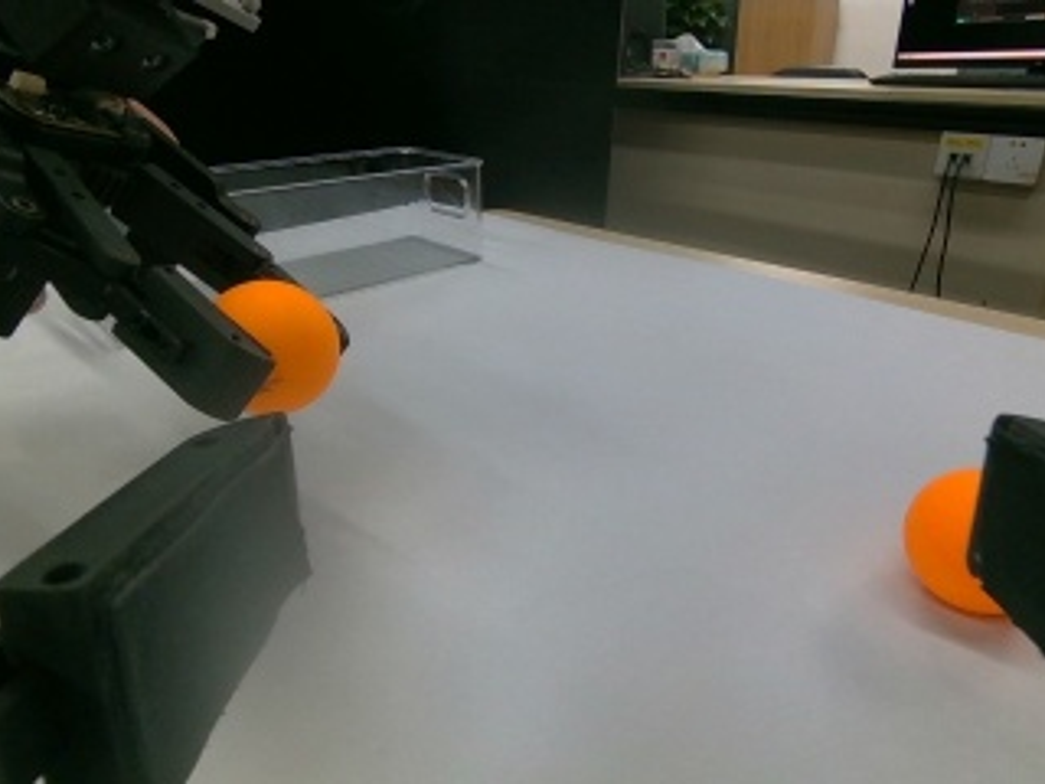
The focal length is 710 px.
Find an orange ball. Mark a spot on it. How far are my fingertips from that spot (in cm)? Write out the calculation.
Where the fingertips would meet: at (623, 432), depth ≈ 11.2 cm
Orange ball: at (942, 514), depth ≈ 19.4 cm
Forward = object depth - fingertip depth = 19.4 - 11.2 = 8.2 cm
Right of the fingertips ≈ 9.4 cm
Down from the fingertips ≈ 2.7 cm
Straight-line distance = √(forward² + right² + down²) = √(8.2² + 9.4² + 2.7²) = 12.8 cm
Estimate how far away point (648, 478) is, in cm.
26.3
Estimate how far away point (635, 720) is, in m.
0.17
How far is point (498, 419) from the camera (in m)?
0.31
